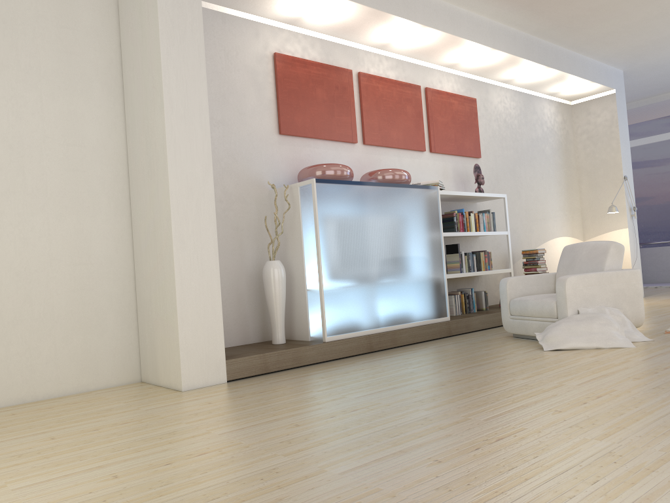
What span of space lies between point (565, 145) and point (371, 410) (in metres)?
7.51

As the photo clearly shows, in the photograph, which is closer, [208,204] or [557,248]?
[208,204]

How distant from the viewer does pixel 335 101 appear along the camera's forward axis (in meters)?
6.05

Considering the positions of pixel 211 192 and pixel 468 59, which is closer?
pixel 211 192

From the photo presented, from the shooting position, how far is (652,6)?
681cm

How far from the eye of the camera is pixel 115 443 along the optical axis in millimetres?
2811

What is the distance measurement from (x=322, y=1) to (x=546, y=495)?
4.73m

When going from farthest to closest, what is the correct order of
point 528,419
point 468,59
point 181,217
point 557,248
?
point 557,248 → point 468,59 → point 181,217 → point 528,419

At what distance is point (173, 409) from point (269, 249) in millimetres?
1920

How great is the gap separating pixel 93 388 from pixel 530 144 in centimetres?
682

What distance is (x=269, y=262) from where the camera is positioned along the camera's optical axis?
5.01m

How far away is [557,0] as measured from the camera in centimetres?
647

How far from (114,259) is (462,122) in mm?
4793

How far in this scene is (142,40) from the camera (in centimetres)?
433

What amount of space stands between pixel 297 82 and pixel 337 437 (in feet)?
13.2

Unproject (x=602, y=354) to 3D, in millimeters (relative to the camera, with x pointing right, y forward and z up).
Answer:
(1959, 4252, -755)

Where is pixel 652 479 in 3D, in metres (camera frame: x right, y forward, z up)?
(1.03, 1.88, -0.74)

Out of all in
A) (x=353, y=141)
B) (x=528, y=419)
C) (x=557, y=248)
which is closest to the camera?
(x=528, y=419)

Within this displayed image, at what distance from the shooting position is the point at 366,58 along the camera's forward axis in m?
6.46

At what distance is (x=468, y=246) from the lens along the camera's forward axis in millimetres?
7403

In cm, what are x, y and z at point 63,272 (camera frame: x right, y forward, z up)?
(-199, 425, -16)

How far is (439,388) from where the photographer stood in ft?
11.5
